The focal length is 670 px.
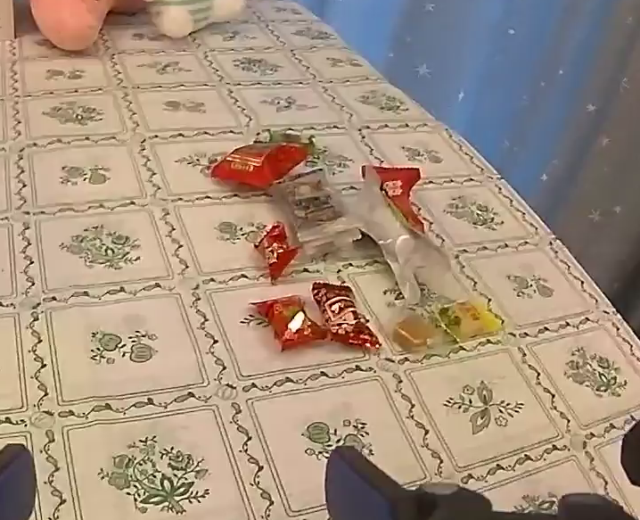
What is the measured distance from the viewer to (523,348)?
1.441ft

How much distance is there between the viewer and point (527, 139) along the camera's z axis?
126.9 centimetres

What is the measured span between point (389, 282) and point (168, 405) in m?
0.187

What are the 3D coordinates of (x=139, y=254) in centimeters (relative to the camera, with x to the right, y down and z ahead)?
(-11.8, -0.4, 42.7)

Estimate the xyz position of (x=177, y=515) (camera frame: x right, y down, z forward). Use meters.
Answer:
(-0.065, 0.122, 0.295)

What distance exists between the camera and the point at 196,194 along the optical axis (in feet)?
1.602

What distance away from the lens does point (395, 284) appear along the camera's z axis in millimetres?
462

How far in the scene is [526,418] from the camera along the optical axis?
1.287ft

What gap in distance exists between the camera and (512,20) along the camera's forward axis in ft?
3.483

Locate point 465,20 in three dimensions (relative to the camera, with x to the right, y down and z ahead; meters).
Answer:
(0.249, -0.384, 1.020)

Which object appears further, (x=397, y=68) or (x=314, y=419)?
(x=397, y=68)

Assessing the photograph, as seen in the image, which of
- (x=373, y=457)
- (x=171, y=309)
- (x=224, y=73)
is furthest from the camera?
(x=224, y=73)

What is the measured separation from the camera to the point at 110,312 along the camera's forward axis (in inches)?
15.11

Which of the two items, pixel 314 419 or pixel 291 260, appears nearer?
pixel 314 419

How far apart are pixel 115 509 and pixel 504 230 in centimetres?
38.4

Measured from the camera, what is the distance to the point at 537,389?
1.358ft

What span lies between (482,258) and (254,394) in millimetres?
231

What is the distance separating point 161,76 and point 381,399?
1.318 ft

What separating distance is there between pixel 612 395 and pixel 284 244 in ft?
0.823

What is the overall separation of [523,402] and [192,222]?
25.6 cm

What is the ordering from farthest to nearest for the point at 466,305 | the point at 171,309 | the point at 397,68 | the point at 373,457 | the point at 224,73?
the point at 397,68 > the point at 224,73 > the point at 466,305 > the point at 171,309 > the point at 373,457

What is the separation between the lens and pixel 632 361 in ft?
1.492

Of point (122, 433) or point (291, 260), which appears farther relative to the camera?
point (291, 260)
